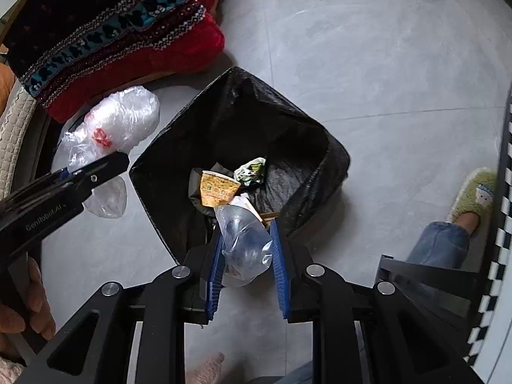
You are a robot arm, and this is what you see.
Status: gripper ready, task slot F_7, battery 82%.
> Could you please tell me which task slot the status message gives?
F_7
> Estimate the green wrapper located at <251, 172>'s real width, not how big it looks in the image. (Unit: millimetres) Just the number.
76
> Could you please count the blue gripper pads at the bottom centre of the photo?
There are two blue gripper pads.
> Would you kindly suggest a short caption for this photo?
Gripper holding clear plastic over a bin
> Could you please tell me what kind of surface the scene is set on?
A smooth grey floor
